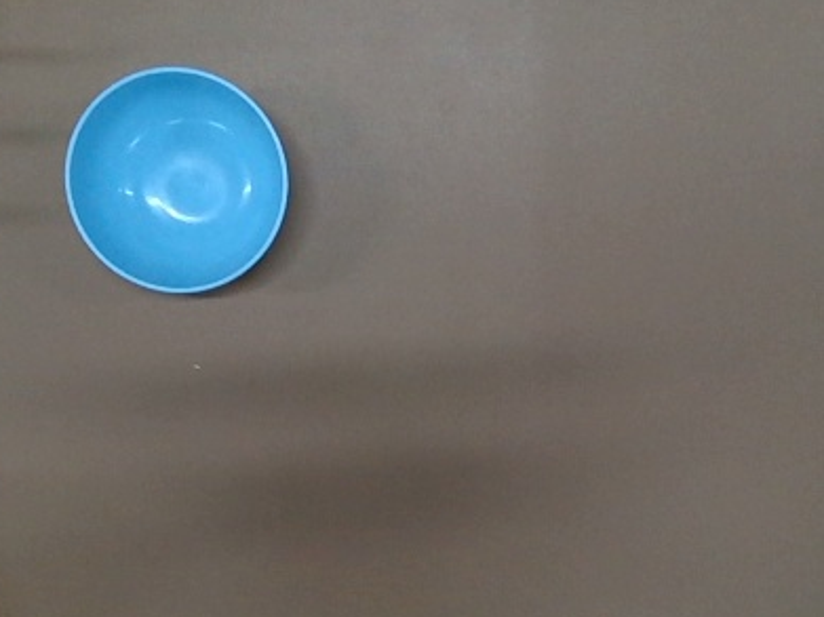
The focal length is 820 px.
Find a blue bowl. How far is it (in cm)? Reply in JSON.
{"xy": [173, 173], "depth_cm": 53.6}
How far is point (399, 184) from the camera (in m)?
0.55
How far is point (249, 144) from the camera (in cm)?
52.4
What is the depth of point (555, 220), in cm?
55.2
